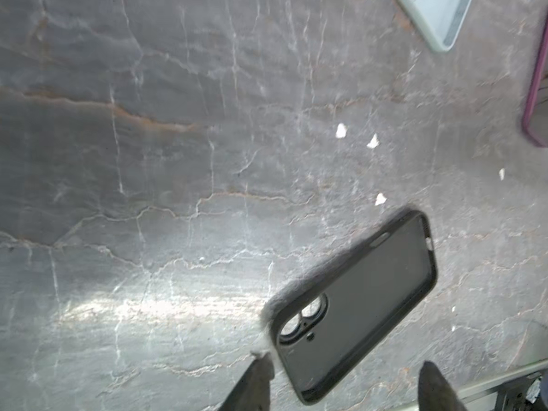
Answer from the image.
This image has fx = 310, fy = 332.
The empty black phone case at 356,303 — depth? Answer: 227 mm
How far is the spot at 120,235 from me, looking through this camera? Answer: 162 mm
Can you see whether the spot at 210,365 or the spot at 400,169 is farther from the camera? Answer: the spot at 400,169
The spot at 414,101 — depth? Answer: 222 mm
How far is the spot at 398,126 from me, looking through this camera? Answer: 219 mm
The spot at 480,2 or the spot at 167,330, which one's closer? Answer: the spot at 167,330
